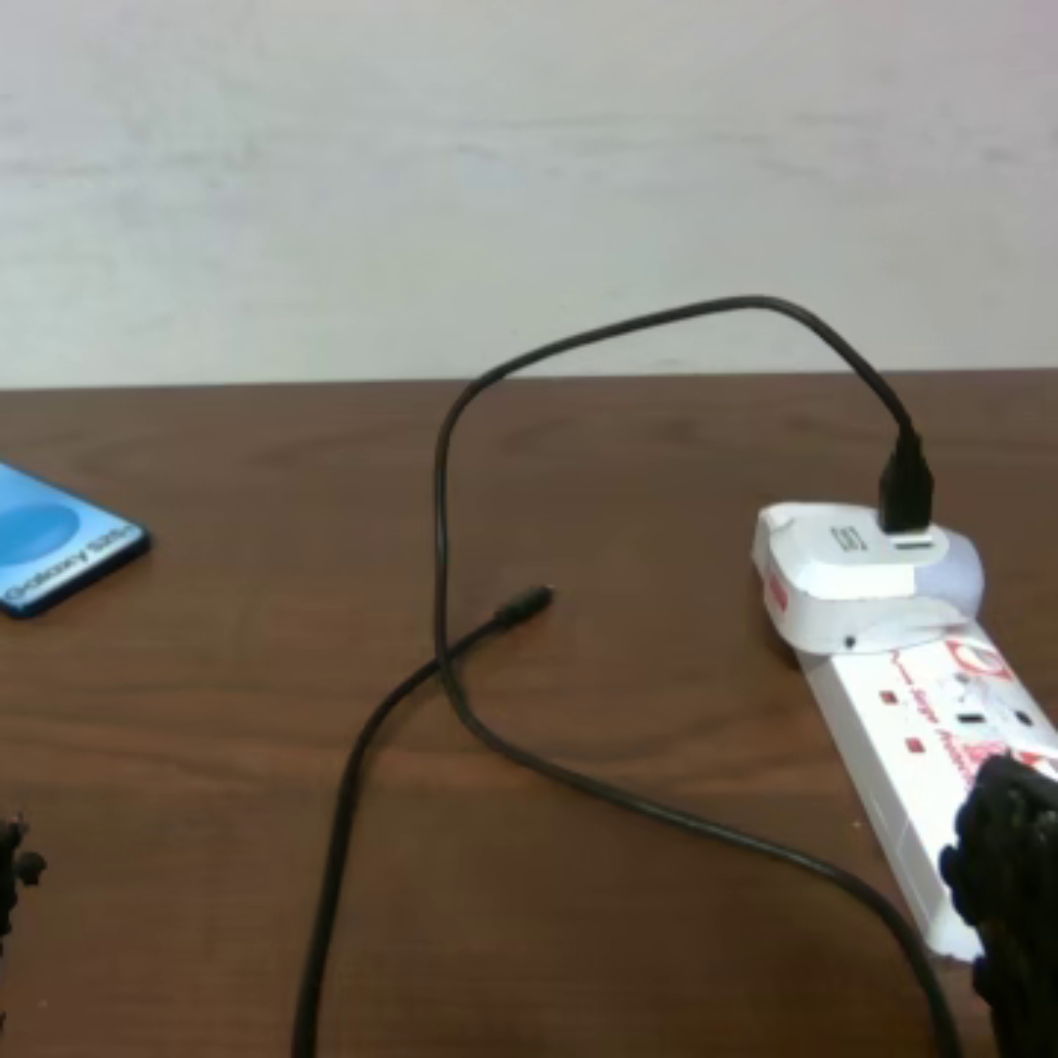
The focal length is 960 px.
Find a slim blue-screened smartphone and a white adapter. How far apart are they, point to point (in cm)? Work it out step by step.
Slim blue-screened smartphone: pixel (10, 533), depth ≈ 44.8 cm
White adapter: pixel (874, 598), depth ≈ 32.6 cm
Offset across the image ≈ 35.3 cm
Depth offset = 44.8 - 32.6 = 12.2 cm
Total distance = √(offset across the image² + depth offset²) = √(35.3² + 12.2²) = 37.3 cm
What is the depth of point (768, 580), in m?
0.358
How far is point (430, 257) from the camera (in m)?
0.572
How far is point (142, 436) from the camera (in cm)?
55.7
